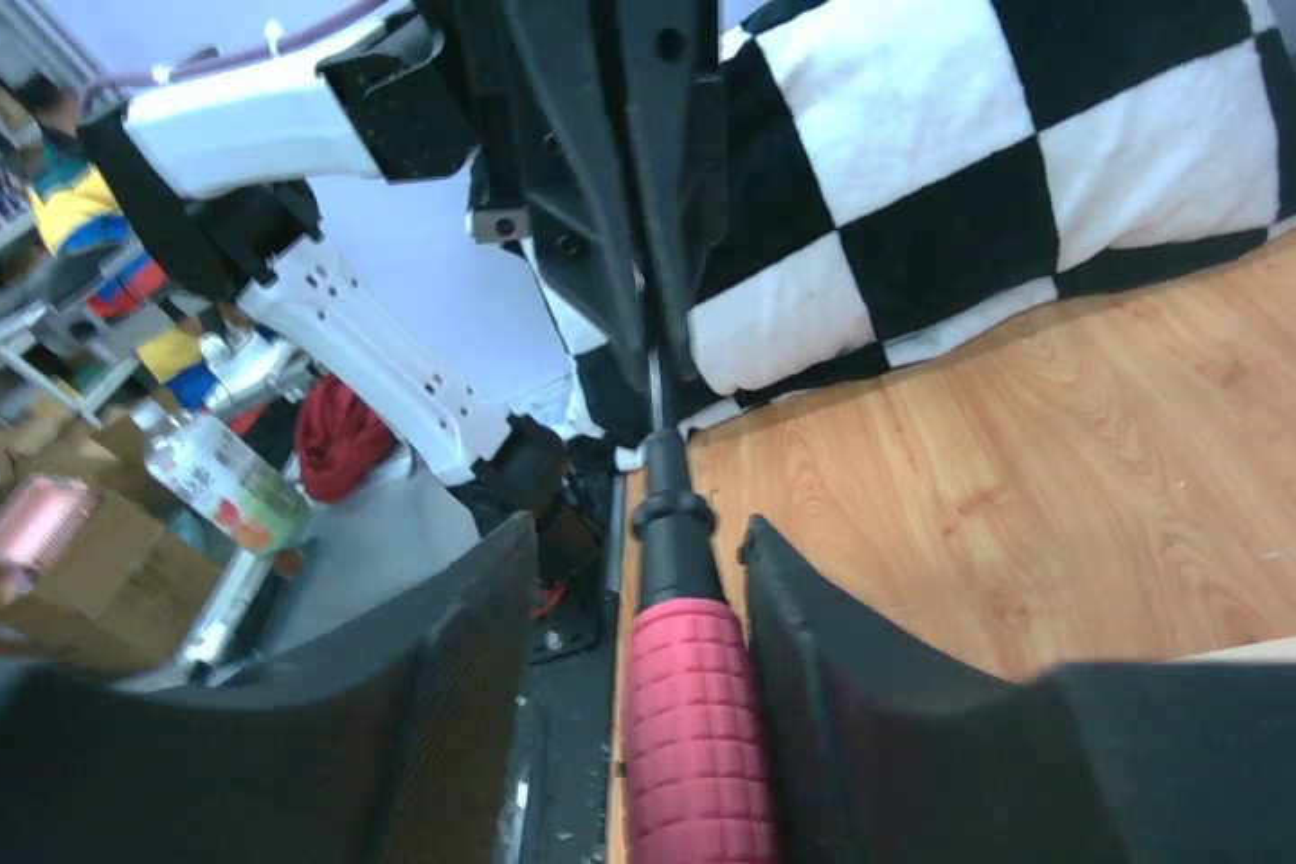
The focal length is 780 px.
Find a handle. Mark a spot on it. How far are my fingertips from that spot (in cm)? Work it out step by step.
Where the fingertips would meet: pixel (638, 529), depth ≈ 14.9 cm
Handle: pixel (695, 755), depth ≈ 9.8 cm
Forward = object depth - fingertip depth = 9.8 - 14.9 = -5.1 cm
Right of the fingertips ≈ 0.9 cm
Down from the fingertips ≈ 2.2 cm
Distance = √(forward² + right² + down²) = √((-5.1)² + 0.9² + 2.2²) = 5.6 cm
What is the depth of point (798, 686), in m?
0.086
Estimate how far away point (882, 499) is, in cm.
57.2
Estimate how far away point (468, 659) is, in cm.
10.0
